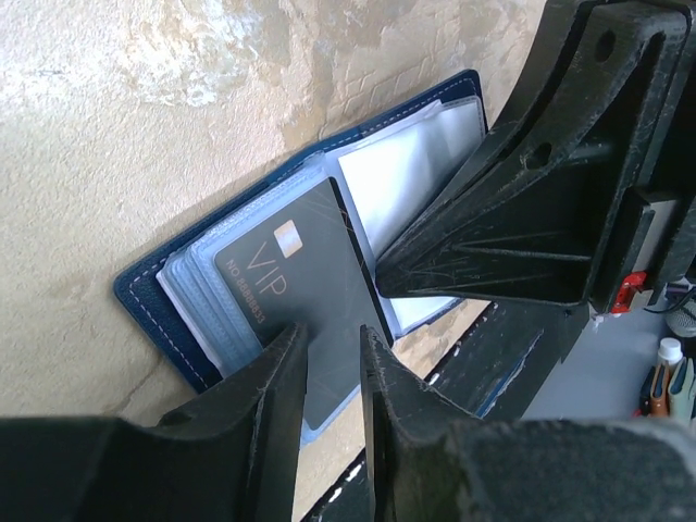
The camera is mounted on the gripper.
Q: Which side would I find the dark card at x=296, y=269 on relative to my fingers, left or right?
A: Left.
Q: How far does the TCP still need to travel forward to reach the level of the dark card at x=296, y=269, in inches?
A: Approximately 0.7 in.
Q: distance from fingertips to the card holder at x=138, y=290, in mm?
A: Approximately 63 mm.
